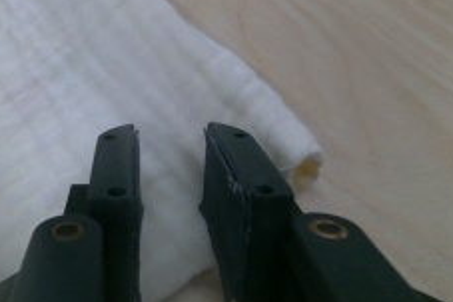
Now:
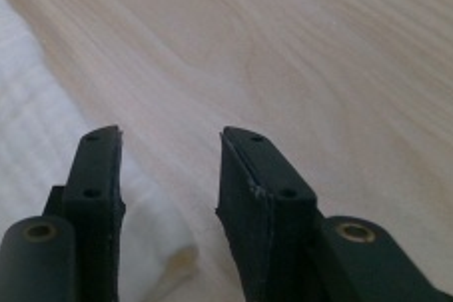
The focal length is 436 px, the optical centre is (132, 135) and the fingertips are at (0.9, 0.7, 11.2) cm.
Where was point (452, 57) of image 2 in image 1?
out of view
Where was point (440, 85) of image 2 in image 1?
[445, 34]
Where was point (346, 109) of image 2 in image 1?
[348, 60]
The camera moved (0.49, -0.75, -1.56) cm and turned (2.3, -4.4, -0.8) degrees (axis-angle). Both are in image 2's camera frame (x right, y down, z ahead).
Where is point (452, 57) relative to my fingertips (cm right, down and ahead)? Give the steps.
Same point in image 1: out of view, so can't triangulate
Depth by eye ~ 14.0 cm
Right of the camera = (x - centre x) * depth / focal length = (452 - 132) * 14.0 / 436 = 10.3 cm
Down from the camera = (y - centre y) * depth / focal length = (57 - 135) * 14.0 / 436 = -2.5 cm
Offset = (right, down, depth) - fingertips = (10.3, -2.5, 14.0) - (0.9, 0.7, 11.2) = (9.4, -3.2, 2.8) cm
Is that point where the fingertips would close? no
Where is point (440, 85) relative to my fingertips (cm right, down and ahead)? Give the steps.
Same point in image 1: (445, 34)
Lens distortion: small
Corrected for the turn = (445, 34) rotated by (-2.3, 4.4, 0.8) degrees = (497, 52)
Shift in x = 497 - 440 = 57 px
Pixels from centre = 497 - 132 = 365 px
Depth = (focal length * move right - pixels from centre * move ahead) / shift = (436 * 0.49 - 365 * (-1.56)) / 57 = (213.64 - (-569.4)) / 57 = 783.04 / 57 = 13.7 cm
Right of the camera = (x - centre x) * depth / focal length = (440 - 132) * 13.7 / 436 = 9.7 cm
Down from the camera = (y - centre y) * depth / focal length = (85 - 135) * 13.7 / 436 = -1.6 cm
Offset = (right, down, depth) - fingertips = (9.7, -1.6, 13.7) - (0.9, 0.7, 11.2) = (8.8, -2.3, 2.5) cm
Is that point where the fingertips would close? no
